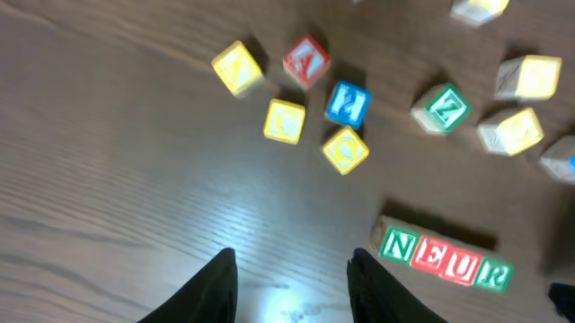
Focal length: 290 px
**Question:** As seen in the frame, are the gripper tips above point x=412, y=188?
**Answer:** no

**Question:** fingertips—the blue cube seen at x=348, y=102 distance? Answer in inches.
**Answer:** 6.9 in

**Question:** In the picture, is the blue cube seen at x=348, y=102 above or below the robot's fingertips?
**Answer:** above

